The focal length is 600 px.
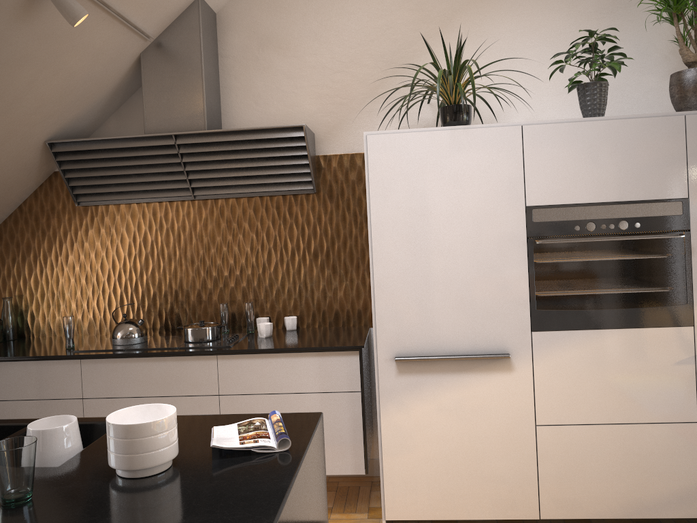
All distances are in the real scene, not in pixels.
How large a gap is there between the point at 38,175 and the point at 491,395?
118 inches

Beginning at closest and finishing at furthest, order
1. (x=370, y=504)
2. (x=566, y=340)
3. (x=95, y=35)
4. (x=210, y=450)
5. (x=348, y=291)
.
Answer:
1. (x=210, y=450)
2. (x=566, y=340)
3. (x=95, y=35)
4. (x=370, y=504)
5. (x=348, y=291)

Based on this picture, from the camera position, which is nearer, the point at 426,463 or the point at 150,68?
the point at 426,463

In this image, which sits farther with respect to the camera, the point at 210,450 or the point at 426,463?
the point at 426,463

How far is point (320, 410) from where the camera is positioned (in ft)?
10.4

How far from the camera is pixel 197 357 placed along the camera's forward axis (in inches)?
126

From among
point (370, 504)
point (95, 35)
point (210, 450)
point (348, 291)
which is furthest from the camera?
point (348, 291)

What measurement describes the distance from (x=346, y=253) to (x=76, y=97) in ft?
5.88

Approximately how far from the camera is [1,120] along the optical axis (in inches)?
121

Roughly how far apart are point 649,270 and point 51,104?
10.4 ft

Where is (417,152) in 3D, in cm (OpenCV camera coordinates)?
(33, -40, 291)

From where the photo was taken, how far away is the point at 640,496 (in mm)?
2843

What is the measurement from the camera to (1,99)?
2.94 m

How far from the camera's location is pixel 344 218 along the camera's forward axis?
3.73 metres

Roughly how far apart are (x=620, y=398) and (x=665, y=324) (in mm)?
406

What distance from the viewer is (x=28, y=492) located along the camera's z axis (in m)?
1.45

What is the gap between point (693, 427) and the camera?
2.82 metres

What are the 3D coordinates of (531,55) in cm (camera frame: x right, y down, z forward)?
(110, -108, 361)

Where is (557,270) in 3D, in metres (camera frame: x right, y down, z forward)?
(0.99, 0.16, 2.86)

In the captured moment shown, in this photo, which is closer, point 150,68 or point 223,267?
point 150,68

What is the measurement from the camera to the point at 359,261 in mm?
3726

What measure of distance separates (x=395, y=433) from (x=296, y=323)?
1025 mm

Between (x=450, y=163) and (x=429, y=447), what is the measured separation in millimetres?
1374
